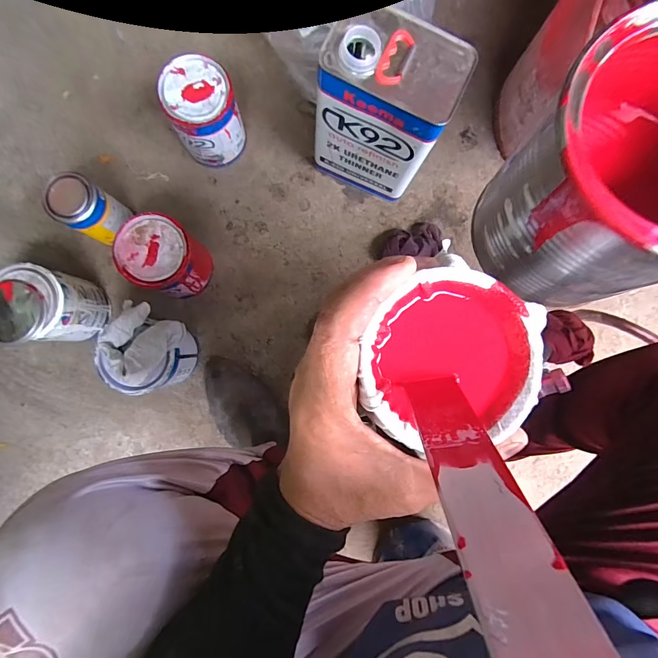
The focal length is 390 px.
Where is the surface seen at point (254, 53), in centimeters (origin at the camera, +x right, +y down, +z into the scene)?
(-13.4, -49.2, 69.1)

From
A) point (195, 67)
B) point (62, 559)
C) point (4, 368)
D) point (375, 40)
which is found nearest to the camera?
point (62, 559)

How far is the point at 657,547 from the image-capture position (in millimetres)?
313

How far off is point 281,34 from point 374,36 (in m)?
0.21

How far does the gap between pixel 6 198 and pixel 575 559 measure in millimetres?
928

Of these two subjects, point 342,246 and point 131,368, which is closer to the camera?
point 131,368

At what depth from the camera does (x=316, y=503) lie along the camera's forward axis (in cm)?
19.4

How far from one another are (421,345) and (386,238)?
525mm

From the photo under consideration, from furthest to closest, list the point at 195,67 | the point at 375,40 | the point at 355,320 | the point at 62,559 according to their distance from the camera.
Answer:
the point at 195,67 → the point at 375,40 → the point at 62,559 → the point at 355,320

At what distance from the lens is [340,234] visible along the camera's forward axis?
687 mm

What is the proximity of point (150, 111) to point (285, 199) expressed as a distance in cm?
28.2

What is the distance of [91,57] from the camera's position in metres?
0.69

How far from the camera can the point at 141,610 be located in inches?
9.00

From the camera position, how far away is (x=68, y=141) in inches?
26.54

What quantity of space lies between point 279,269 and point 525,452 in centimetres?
47.0

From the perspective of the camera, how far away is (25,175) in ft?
2.18

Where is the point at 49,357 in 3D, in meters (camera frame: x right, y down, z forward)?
(-0.478, 0.049, 0.660)

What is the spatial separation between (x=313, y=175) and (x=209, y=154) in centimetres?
17.8

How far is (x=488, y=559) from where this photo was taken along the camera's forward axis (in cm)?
9.5

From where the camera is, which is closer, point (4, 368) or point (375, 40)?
point (375, 40)

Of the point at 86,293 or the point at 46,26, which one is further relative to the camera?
the point at 46,26

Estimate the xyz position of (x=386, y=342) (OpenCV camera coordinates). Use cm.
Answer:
(2.6, 0.6, 17.7)

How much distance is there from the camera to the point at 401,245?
2.124ft
